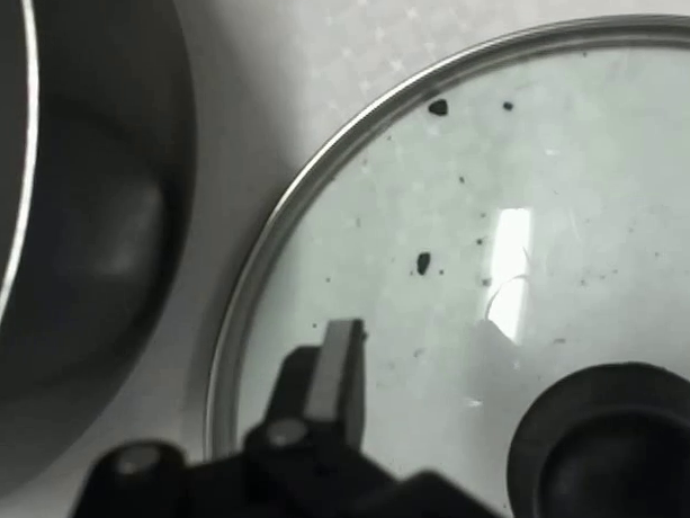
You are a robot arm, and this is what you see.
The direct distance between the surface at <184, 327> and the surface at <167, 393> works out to 2.3 cm.
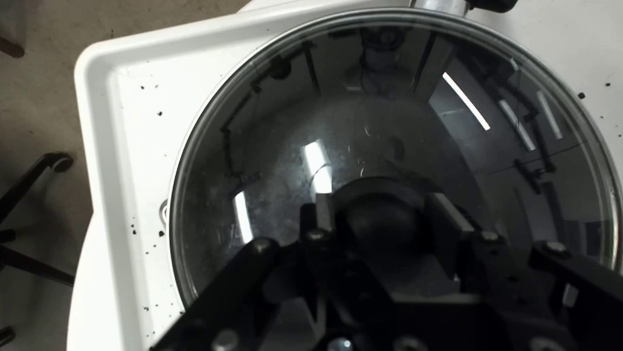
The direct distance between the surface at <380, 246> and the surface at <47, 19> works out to 158.2 cm.
